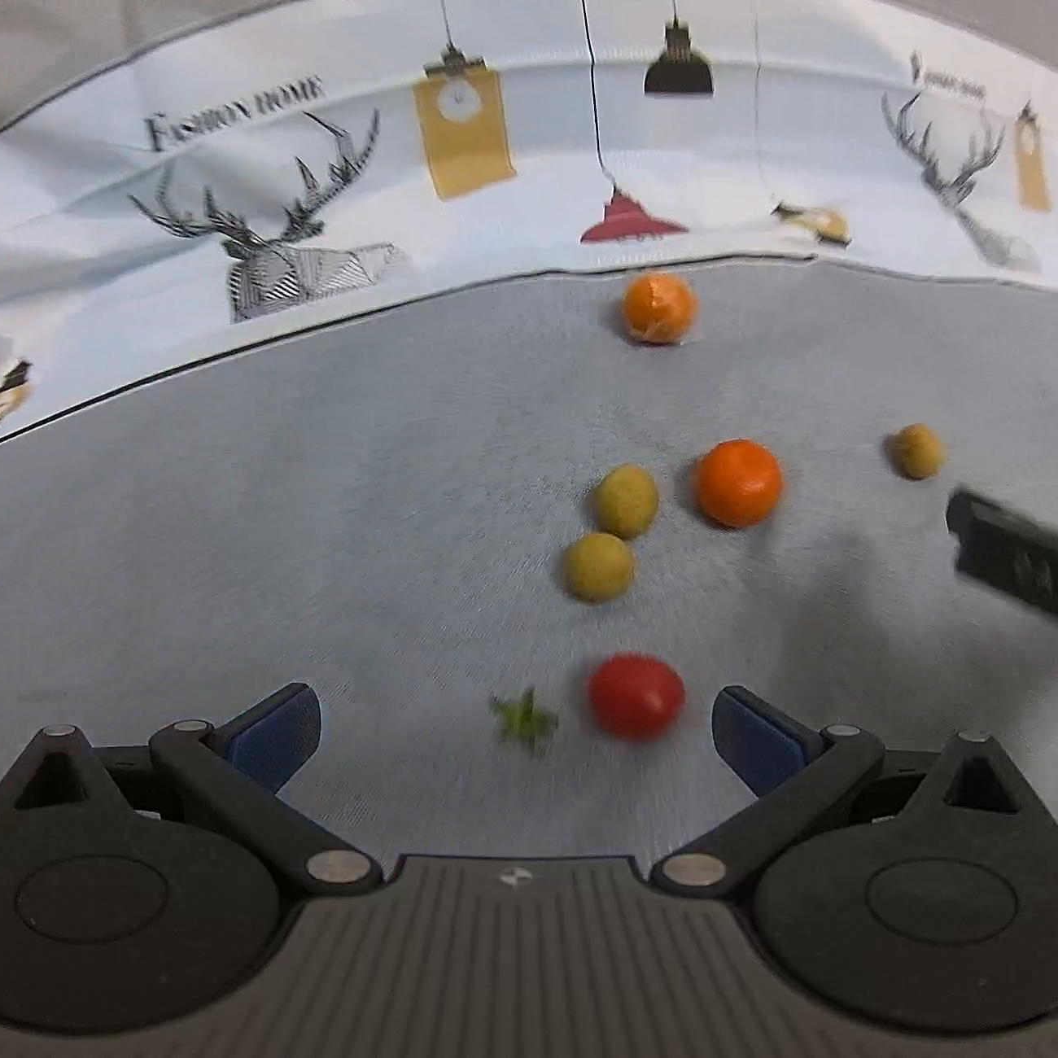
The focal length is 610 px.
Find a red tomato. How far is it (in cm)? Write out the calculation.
Pixel: (635, 696)
Edges: (588, 674), (676, 719)
Size in the image = sqrt((676 - 588)**2 + (719 - 674)**2) = 99 px
True size ~ 3.5 cm
Depth = focal length * true size / size in the image = 610 * 3.5 / 99 = 21.6 cm
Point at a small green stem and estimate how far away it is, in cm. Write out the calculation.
Pixel: (526, 720)
Edges: (498, 731), (554, 715)
Size in the image = sqrt((554 - 498)**2 + (731 - 715)**2) = 58 px
True size ~ 2.1 cm
Depth = focal length * true size / size in the image = 610 * 2.1 / 58 = 22.1 cm
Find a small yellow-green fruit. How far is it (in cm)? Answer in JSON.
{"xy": [915, 449], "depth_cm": 25.7}
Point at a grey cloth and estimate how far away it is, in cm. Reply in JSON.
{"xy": [292, 529], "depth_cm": 25.5}
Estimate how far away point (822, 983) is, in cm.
3.9
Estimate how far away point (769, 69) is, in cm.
33.5
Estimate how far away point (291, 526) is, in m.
0.256
